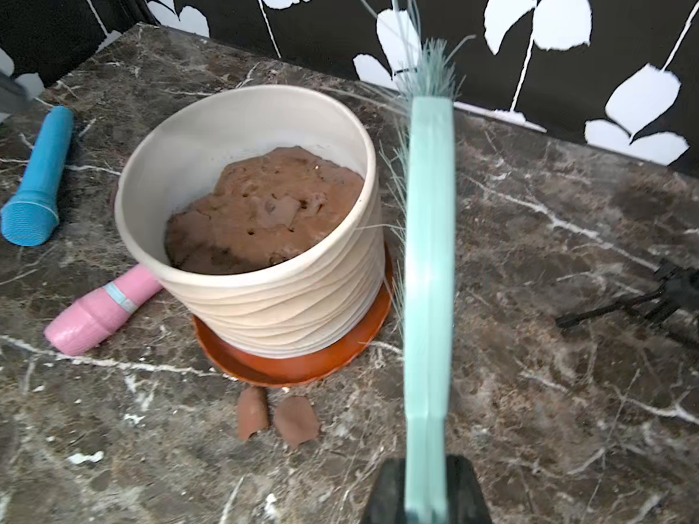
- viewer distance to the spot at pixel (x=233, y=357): 42.0 cm
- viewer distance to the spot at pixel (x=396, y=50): 61.5 cm
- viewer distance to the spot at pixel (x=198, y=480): 39.1 cm
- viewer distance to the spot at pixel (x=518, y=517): 32.6 cm
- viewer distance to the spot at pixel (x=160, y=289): 50.2 cm
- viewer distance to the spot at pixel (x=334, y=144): 41.3 cm
